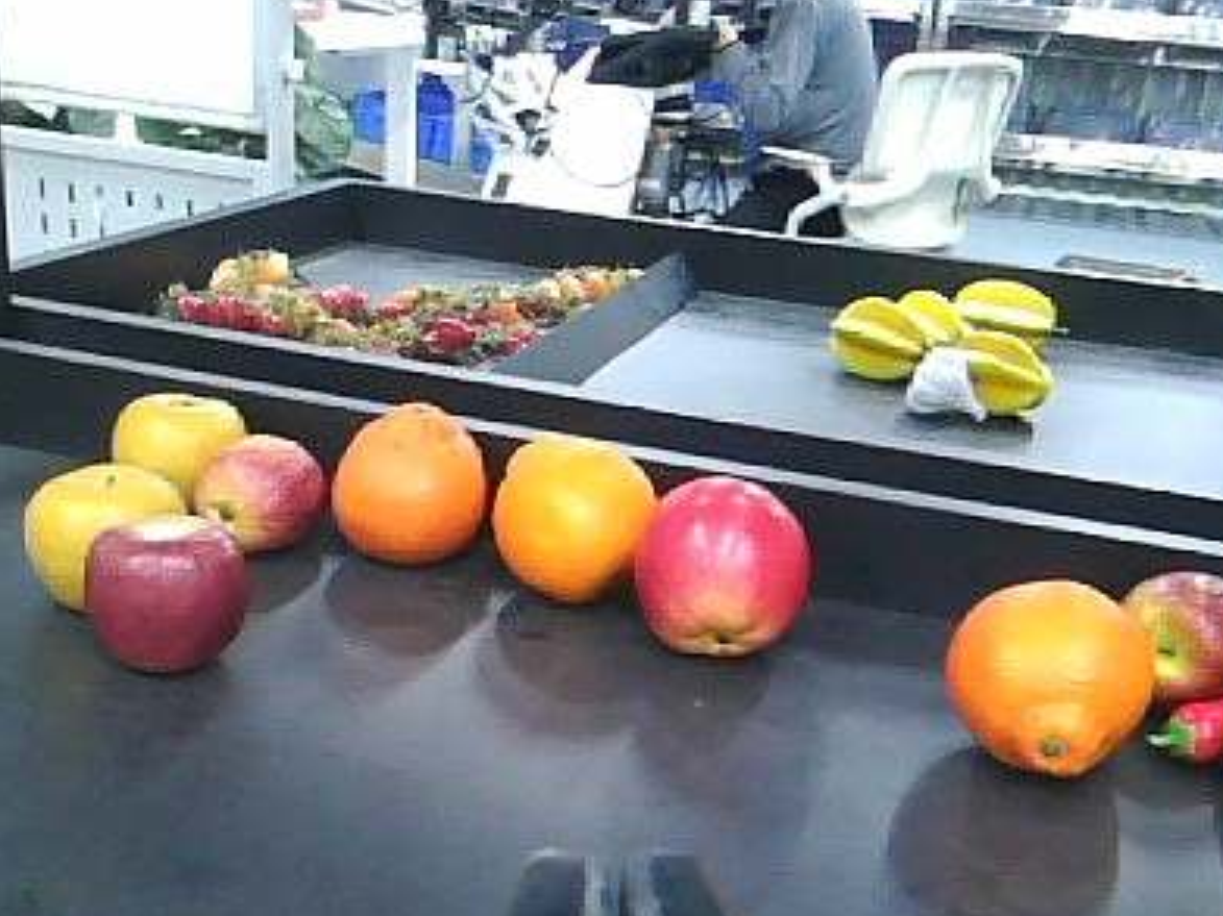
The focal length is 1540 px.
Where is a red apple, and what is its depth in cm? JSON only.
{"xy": [720, 561], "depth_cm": 81.1}
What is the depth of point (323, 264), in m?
1.747
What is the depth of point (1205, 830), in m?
0.718
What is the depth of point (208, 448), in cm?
95.2
